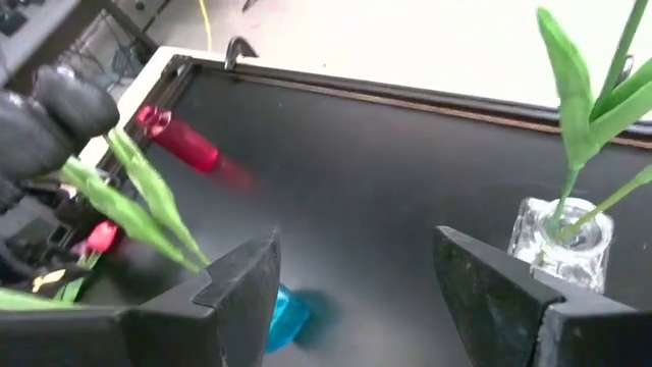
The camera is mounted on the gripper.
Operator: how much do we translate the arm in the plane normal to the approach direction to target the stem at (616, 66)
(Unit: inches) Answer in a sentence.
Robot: Adjust 4.6 inches to the right and 2.1 inches up.
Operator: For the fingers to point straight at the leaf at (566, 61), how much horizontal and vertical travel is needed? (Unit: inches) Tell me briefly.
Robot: Roughly 3.6 inches to the right and 2.2 inches up.
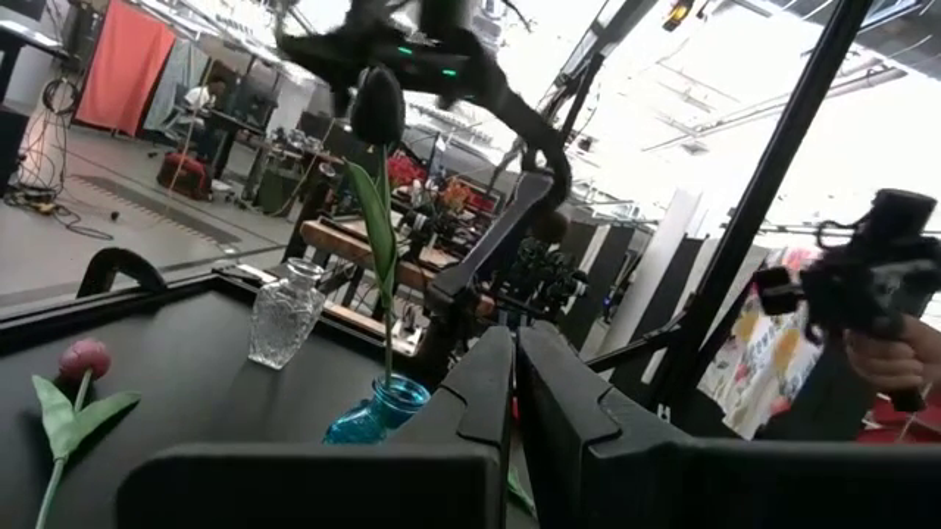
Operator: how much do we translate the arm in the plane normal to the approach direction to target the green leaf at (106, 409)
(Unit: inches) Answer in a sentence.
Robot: Adjust 12.4 inches to the left and 7.4 inches down.
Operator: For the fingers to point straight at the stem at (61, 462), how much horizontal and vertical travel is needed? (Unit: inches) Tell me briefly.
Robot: Roughly 11.6 inches to the left and 7.1 inches down.
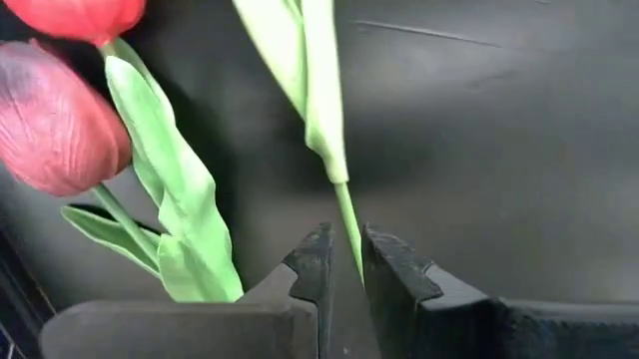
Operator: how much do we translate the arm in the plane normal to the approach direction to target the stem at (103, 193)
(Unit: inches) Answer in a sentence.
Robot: Adjust 3.7 inches to the left and 0.4 inches up.
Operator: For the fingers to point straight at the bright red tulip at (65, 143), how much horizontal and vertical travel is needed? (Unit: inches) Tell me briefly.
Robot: Roughly 3.3 inches to the left and 1.4 inches up.
